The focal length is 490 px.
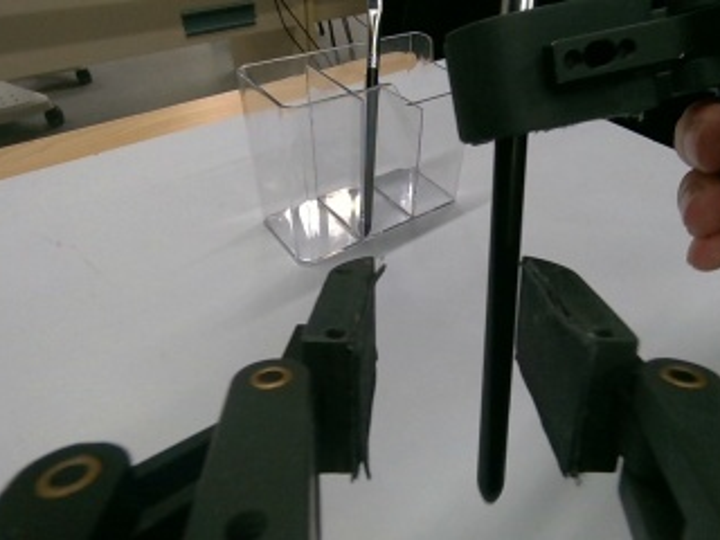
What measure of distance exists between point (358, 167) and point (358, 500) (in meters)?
0.17

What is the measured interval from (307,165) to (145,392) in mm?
135

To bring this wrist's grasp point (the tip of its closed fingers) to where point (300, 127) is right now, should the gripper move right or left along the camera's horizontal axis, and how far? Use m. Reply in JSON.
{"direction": "left", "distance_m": 0.047}

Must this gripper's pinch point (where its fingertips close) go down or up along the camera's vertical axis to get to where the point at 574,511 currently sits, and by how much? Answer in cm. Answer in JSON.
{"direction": "down", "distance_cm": 9.1}

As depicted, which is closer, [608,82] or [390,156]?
[608,82]

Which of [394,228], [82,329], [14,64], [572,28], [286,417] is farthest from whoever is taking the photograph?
[14,64]

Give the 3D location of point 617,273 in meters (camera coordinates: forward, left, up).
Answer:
(0.294, -0.162, -0.002)

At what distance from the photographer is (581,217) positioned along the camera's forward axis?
337 mm

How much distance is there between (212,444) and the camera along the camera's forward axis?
0.06m

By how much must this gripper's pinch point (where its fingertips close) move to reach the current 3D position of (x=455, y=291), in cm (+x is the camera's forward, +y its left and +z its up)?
(17.1, -3.8, -0.5)

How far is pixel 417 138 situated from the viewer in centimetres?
28.7

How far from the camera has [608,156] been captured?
1.308ft

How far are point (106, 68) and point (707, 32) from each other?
2318 mm

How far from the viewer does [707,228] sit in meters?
0.15

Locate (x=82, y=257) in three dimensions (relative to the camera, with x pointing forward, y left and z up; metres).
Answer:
(0.307, 0.166, 0.007)

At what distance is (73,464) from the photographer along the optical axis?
64 mm

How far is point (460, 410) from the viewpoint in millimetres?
226

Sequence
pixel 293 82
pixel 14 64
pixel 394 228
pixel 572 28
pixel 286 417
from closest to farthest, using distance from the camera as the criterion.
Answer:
pixel 286 417 < pixel 572 28 < pixel 293 82 < pixel 394 228 < pixel 14 64

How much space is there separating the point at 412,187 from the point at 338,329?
0.24 metres

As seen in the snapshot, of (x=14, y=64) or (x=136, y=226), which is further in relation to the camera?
(x=14, y=64)

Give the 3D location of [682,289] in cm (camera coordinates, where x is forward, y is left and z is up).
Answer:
(28.3, -19.8, -1.2)

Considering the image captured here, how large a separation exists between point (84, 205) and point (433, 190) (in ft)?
0.77

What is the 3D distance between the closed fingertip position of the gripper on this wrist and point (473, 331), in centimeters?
15.7

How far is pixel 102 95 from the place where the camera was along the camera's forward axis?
183.0cm

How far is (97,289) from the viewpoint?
287mm

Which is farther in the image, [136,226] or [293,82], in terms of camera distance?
[136,226]

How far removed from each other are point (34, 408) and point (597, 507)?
250mm
